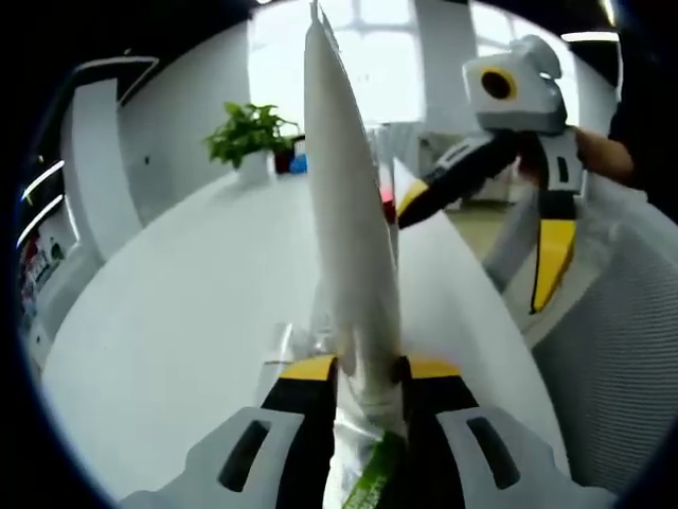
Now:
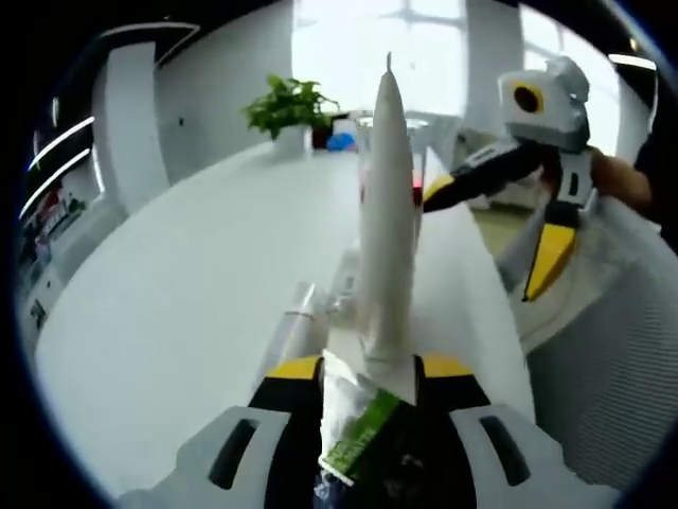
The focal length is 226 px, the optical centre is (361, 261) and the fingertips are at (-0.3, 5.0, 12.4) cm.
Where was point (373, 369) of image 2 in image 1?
[370, 412]
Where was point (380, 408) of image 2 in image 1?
[388, 451]
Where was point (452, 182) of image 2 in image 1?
[427, 189]
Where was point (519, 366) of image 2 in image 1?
[531, 372]
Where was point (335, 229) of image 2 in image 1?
[307, 258]
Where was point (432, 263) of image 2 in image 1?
[417, 282]
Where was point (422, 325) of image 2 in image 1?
[416, 348]
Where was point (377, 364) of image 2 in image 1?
[375, 407]
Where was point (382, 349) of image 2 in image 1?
[378, 394]
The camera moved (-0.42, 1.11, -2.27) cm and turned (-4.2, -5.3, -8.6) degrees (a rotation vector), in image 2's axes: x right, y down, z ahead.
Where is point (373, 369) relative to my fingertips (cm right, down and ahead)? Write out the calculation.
Match in image 1: (370, 412)
Lens distortion: too large to triangulate
Depth by eye ≈ 15.7 cm
Right of the camera ≈ 0.9 cm
Down from the camera ≈ 8.2 cm
Offset = (right, down, depth) - fingertips = (0.9, 8.2, 15.7) - (-0.3, 5.0, 12.4) = (1.2, 3.2, 3.3) cm
If I closed now, would that point be between the fingertips? no
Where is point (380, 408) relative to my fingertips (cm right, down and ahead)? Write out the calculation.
Match in image 1: (388, 451)
Lens distortion: too large to triangulate
Depth by eye ≈ 13.6 cm
Right of the camera ≈ 1.4 cm
Down from the camera ≈ 10.5 cm
Offset = (right, down, depth) - fingertips = (1.4, 10.5, 13.6) - (-0.3, 5.0, 12.4) = (1.7, 5.5, 1.2) cm
If I closed now, would that point be between the fingertips? no
